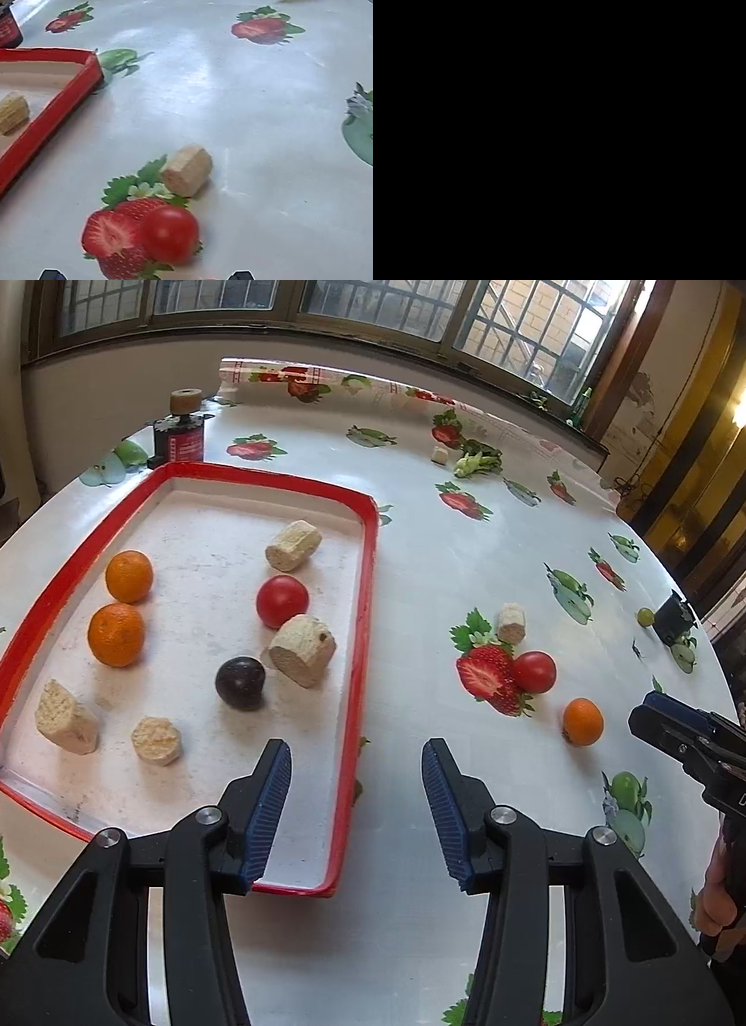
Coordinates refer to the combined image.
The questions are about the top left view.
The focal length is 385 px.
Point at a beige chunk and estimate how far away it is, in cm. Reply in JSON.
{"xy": [186, 171], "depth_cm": 22.4}
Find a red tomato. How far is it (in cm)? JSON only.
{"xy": [170, 233], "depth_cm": 19.4}
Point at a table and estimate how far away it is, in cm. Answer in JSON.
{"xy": [291, 126], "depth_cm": 25.7}
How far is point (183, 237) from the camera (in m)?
0.194
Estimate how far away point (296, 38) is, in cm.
33.1
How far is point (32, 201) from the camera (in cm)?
26.7
